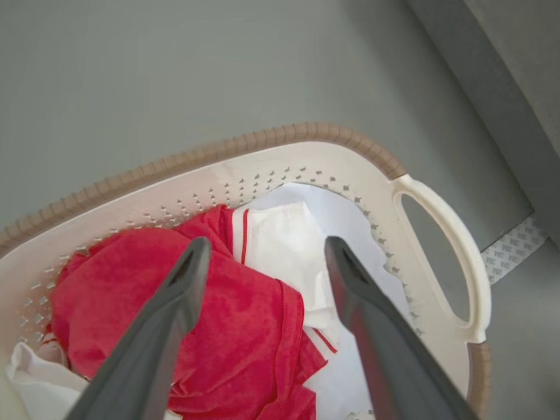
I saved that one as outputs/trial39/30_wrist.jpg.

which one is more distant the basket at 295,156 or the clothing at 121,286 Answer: basket
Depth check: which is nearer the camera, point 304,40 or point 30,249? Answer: point 30,249
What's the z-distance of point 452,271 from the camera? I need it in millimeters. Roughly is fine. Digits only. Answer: 353
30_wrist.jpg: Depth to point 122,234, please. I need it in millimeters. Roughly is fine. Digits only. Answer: 196
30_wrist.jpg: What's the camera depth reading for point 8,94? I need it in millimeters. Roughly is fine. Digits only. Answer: 299
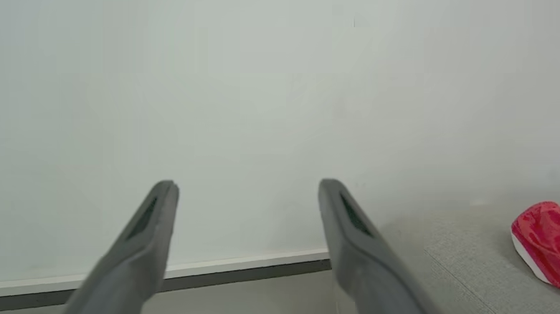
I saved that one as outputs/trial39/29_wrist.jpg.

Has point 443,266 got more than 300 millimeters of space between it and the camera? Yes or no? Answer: yes
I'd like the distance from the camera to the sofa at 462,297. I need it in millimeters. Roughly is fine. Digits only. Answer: 470
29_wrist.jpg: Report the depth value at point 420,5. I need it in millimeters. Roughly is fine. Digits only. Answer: 685
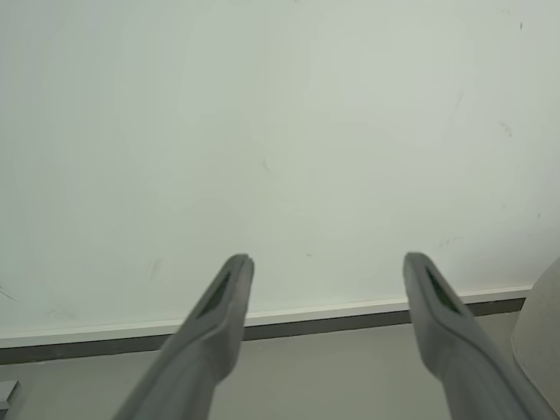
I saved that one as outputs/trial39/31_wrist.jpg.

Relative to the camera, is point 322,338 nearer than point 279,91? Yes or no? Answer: no
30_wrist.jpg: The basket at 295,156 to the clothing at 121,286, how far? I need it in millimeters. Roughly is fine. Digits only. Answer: 153
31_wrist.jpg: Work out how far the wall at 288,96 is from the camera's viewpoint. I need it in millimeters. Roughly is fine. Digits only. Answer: 589
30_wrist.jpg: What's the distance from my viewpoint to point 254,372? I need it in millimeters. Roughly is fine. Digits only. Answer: 188
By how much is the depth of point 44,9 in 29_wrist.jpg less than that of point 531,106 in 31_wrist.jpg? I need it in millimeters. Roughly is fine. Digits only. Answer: 188
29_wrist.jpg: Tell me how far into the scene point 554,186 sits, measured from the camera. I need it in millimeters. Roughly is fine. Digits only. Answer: 1201
